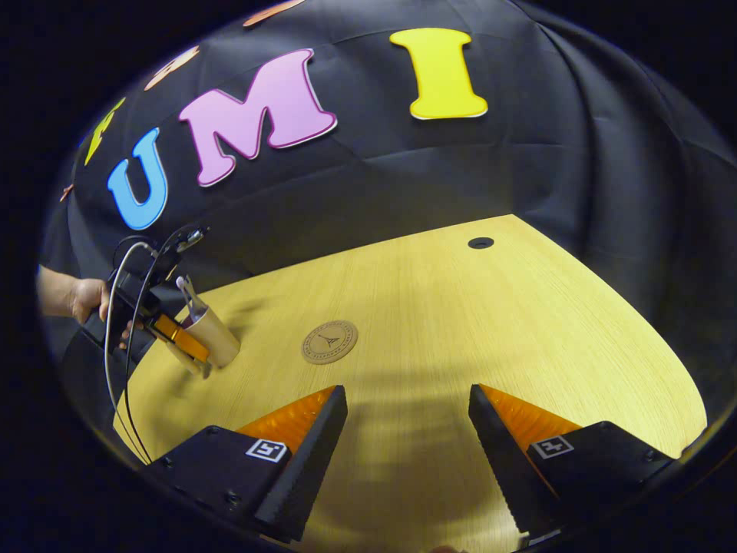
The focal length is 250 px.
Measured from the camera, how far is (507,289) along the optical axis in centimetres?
31.3

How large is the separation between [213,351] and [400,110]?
61.0cm

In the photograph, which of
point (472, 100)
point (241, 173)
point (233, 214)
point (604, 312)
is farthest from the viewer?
point (233, 214)

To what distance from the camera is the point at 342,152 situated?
1.505 feet

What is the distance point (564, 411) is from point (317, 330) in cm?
35.1

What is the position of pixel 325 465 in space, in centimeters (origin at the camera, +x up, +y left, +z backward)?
(-10.3, 2.6, -8.6)

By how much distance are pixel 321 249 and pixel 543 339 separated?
55.5 centimetres

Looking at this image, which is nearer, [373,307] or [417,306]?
[417,306]

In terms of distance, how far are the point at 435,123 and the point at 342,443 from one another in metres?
0.60

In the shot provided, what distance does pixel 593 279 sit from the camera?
0.25 metres

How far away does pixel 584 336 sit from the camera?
0.19m

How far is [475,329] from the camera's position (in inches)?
10.76

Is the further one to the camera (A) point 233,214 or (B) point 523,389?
(A) point 233,214

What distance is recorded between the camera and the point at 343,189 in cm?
52.1

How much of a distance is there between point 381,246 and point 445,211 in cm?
18.3

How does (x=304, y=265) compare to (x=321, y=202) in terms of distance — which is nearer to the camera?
(x=321, y=202)

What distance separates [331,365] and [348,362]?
2.5cm

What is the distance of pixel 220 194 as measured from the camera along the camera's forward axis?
19.94 inches

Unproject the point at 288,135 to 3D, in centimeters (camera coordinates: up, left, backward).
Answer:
(33.2, 18.0, -42.2)

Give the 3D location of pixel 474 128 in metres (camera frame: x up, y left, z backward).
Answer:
(0.358, -0.206, -0.399)

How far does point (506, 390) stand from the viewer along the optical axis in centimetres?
18.4

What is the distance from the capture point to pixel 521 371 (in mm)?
195

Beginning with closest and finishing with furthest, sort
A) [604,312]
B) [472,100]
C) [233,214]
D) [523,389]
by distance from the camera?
[523,389] < [604,312] < [472,100] < [233,214]
